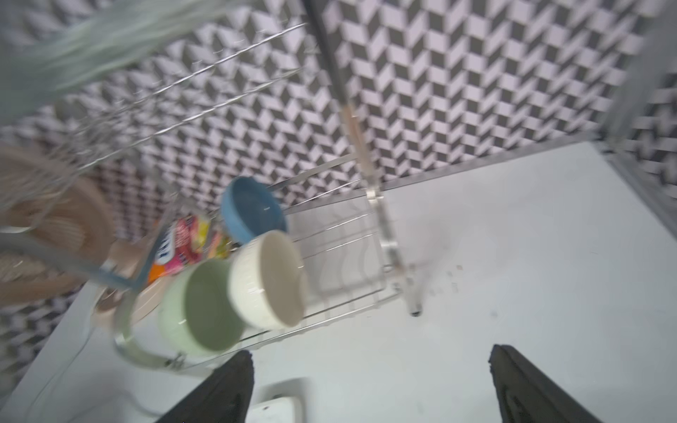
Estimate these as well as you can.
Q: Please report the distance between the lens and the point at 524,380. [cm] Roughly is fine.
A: 7
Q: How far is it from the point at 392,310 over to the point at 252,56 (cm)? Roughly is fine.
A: 37
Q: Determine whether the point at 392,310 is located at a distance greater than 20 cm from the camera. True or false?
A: true
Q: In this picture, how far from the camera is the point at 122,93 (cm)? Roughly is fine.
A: 36
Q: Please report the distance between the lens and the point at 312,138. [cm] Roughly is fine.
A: 41
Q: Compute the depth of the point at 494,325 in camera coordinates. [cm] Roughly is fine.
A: 29
